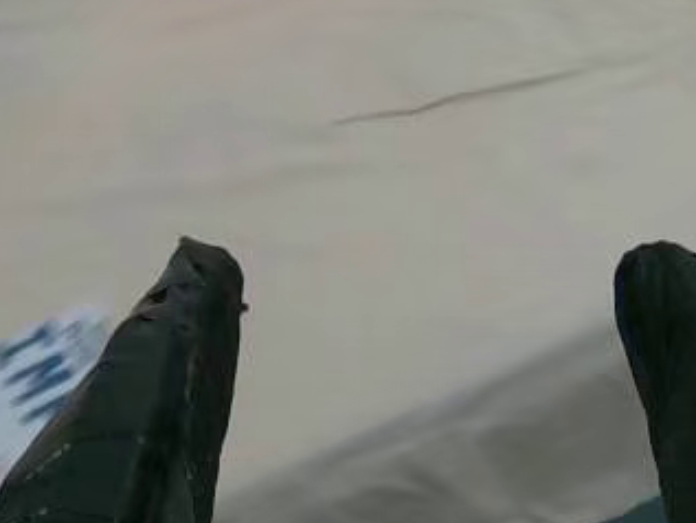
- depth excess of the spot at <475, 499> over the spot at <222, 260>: 0.510 meters
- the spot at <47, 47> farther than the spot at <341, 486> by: 0.312 meters
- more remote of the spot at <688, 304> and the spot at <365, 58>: the spot at <365, 58>
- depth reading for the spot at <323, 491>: 0.538 meters
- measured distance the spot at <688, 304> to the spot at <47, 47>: 0.859 meters
